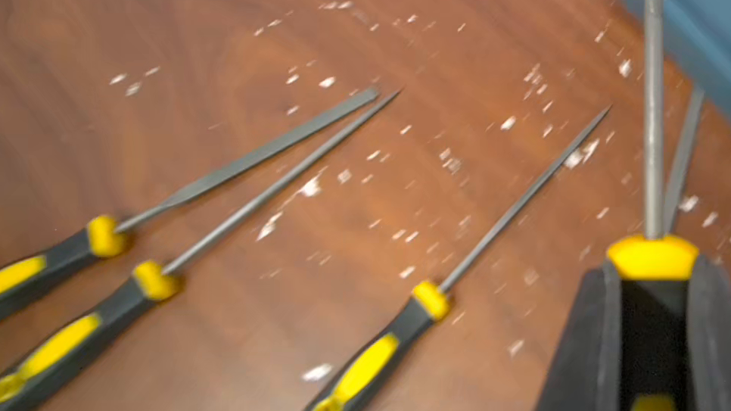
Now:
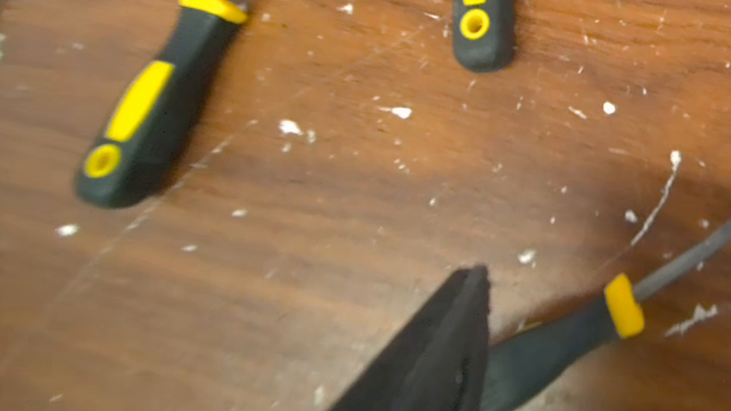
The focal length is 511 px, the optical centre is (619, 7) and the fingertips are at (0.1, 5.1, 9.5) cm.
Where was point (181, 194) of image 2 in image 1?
out of view
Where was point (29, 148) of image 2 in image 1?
[260, 335]
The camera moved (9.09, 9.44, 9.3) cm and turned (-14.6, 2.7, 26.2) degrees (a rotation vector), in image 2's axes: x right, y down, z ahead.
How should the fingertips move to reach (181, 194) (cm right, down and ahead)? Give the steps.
In image 1: out of view, so can't triangulate
Depth by eye ≈ 16.1 cm
Right of the camera ≈ -13.9 cm
Down from the camera ≈ 5.5 cm
From the fingertips = (right, down, depth) - fingertips = (-13.9, 5.5, 16.1) - (0.1, 5.1, 9.5) = (-14.0, 0.4, 6.6) cm
If I closed now, would that point be between the fingertips? no
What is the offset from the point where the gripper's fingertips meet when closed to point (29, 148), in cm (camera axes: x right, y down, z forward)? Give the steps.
In image 1: (260, 335)
Lens distortion: small
With the camera's turn undone = (260, 335) rotated by (14.6, -2.7, -26.2) degrees = (415, 292)
Parallax in x = 415 - 29 = 386 px
Pixels from centre = 415 - 619 = -204 px
Depth = (focal length · move right - pixels from centre · move ahead) / parallax = (511 · 9.09 - (-204) · 9.3) / 386 = (4644.99 - (-1897.2)) / 386 = 6542.19 / 386 = 16.9 cm
Right of the camera ≈ -19.6 cm
Down from the camera ≈ 4.4 cm
From the fingertips = (right, down, depth) - fingertips = (-19.6, 4.4, 16.9) - (0.1, 5.1, 9.5) = (-19.7, -0.7, 7.4) cm
If I closed now, would that point be between the fingertips? no
